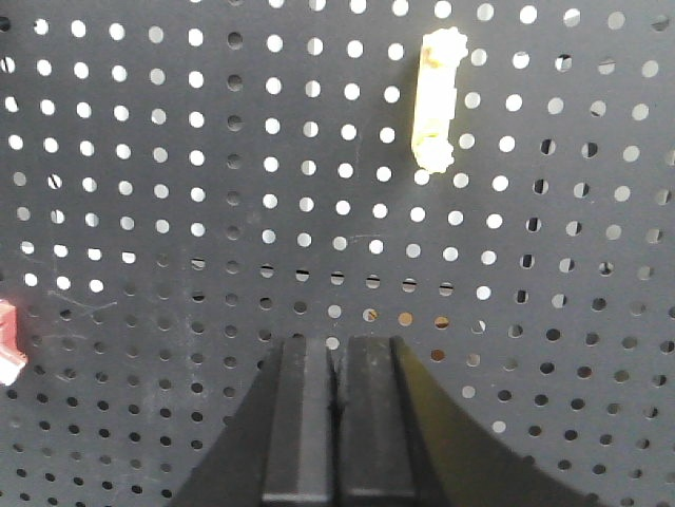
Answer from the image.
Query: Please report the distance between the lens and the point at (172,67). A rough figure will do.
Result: 22 cm
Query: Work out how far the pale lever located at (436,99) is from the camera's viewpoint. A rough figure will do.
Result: 20 cm
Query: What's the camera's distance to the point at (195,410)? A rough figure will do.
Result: 26 cm
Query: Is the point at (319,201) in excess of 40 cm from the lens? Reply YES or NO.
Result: NO
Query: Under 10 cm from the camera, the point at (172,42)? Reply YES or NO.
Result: NO
